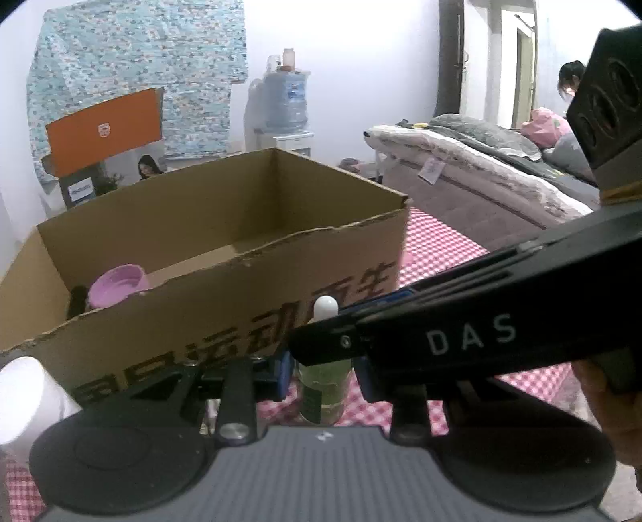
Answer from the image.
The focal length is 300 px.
Comparing how far the spot at pixel (255, 21) and the spot at pixel (439, 127) are from the camera, the farther is the spot at pixel (255, 21).
The real-world distance between the spot at pixel (135, 344) and the spot at pixel (408, 279) is approximately 10.7 inches.
The z-distance from the camera to the spot at pixel (408, 279) is 12.5 inches.
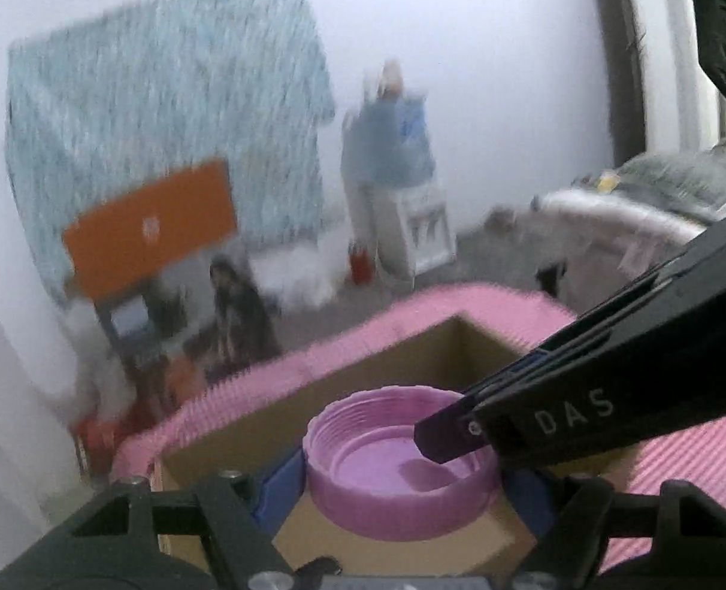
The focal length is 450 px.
Comparing how far the spot at pixel (492, 333) and the spot at pixel (694, 105) are from the camera, the farther is the spot at pixel (694, 105).
The real-world distance between the spot at pixel (450, 205) and the spot at pixel (383, 551) is approximately 78.2 inches.
The z-distance from the camera to the spot at pixel (262, 200) is 72.3 inches.
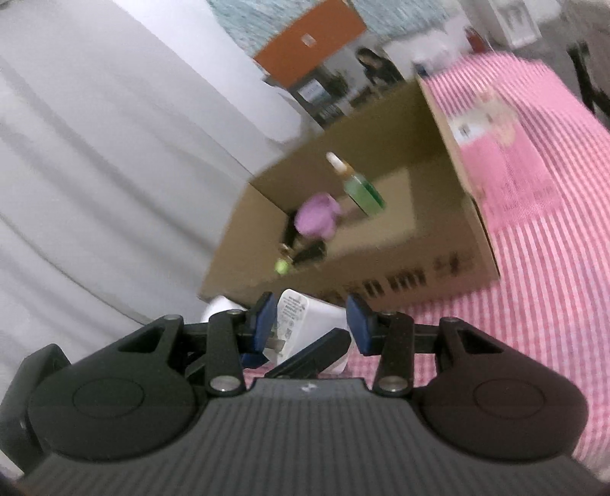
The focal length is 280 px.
Comparing how far the spot at pixel (483, 275) and the spot at pixel (207, 411) are from the camera, the farther is the spot at pixel (483, 275).
The real-world distance between the spot at pixel (485, 144) and the spot at pixel (483, 275) is approximately 8.1 inches.
The z-distance from the camera to the spot at pixel (485, 144) is 12.4 inches.
